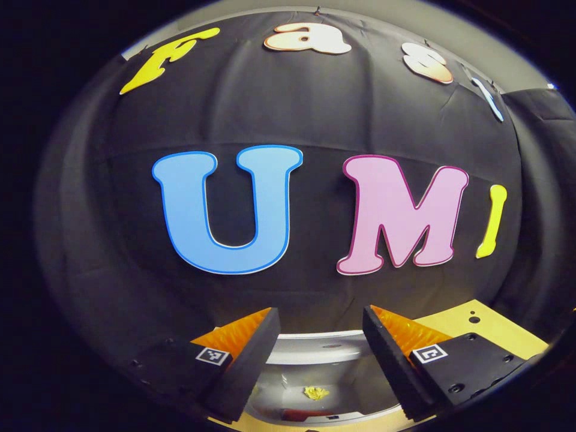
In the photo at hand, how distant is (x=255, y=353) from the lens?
0.265 ft

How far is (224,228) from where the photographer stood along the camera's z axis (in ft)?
1.31

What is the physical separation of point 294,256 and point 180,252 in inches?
11.13

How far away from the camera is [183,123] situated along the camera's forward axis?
0.34 metres

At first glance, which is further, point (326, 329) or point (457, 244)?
point (326, 329)

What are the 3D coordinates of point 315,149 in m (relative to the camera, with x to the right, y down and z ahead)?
(0.050, -0.151, 0.356)

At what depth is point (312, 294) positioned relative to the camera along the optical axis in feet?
1.49

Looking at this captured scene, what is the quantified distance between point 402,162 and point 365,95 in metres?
0.20

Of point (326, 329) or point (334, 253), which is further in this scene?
point (326, 329)

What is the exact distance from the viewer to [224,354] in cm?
6.6

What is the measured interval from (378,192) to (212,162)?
35.4 centimetres

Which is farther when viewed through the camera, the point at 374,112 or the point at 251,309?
the point at 251,309

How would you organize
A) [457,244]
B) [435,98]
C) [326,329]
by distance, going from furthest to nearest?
[326,329] → [457,244] → [435,98]

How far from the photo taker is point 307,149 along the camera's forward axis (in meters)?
0.36

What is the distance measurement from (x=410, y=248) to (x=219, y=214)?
0.46m

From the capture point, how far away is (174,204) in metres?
0.38

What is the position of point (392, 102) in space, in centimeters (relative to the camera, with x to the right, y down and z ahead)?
(22.5, -30.4, 32.0)

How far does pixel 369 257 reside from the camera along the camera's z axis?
41.4cm

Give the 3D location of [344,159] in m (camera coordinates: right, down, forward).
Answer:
(0.111, -0.130, 0.359)

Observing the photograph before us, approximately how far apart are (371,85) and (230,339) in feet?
1.73

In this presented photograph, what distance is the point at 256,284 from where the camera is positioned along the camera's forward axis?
0.45 m

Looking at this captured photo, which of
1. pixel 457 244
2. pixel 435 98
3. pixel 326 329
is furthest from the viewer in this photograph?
pixel 326 329

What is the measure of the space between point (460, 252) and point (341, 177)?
467 mm
